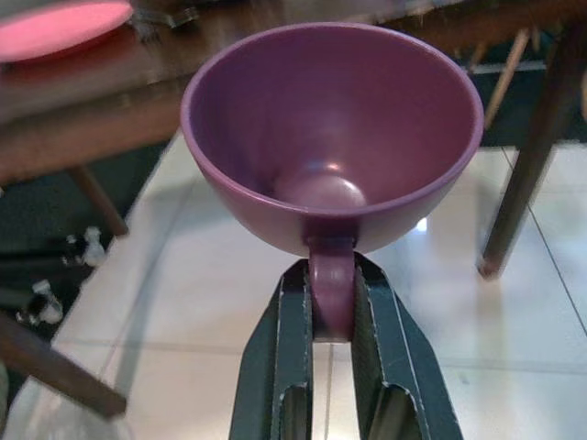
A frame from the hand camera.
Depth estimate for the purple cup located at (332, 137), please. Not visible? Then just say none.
By my estimate, the purple cup located at (332, 137) is 6.5 inches from the camera.

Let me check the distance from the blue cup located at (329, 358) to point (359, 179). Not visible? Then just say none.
none

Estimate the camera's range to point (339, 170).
Relative to the camera, point (339, 170) sits at a depth of 6.7 inches.

